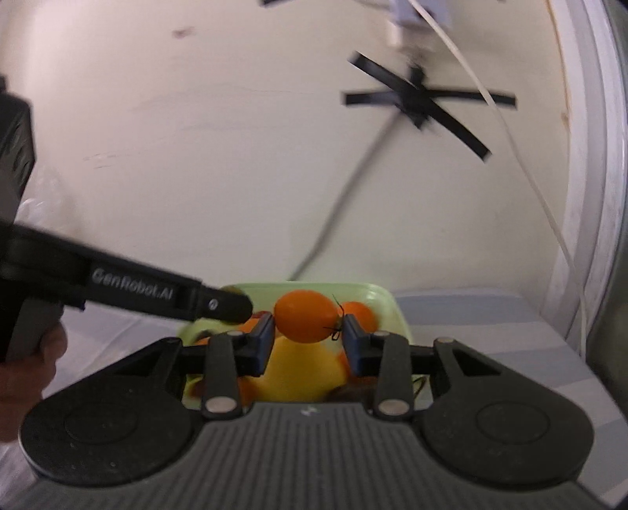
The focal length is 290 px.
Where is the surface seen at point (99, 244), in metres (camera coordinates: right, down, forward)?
(-0.413, -0.013, 0.474)

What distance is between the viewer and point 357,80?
1.028ft

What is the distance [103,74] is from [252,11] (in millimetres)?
294

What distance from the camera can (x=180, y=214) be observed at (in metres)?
0.418

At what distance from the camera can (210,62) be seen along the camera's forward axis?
0.331 m

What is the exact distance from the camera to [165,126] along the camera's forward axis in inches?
14.71

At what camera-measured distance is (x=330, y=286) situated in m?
0.294

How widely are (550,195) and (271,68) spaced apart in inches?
16.75

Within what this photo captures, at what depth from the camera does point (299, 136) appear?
35.1 cm

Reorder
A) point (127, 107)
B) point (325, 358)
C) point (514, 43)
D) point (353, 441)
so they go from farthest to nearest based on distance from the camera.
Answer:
point (127, 107), point (514, 43), point (325, 358), point (353, 441)

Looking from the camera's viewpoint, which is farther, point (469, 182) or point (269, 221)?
point (269, 221)

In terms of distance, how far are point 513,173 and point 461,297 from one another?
18.4cm

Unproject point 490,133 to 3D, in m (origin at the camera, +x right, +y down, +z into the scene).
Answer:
(0.237, -0.153, 0.302)

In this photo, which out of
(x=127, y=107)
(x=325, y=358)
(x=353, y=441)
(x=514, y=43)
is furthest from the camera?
(x=127, y=107)

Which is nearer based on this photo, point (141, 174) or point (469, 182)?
point (469, 182)

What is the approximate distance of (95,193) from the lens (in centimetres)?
43.7

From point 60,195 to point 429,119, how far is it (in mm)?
677

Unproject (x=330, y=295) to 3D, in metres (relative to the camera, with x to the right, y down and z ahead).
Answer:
(0.023, 0.044, 0.292)

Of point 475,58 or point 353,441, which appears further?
point 475,58

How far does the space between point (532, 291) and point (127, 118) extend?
2.316 feet

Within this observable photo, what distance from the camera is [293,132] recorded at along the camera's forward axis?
35.0 cm

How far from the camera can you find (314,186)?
369mm

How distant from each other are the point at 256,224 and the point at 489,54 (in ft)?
1.330
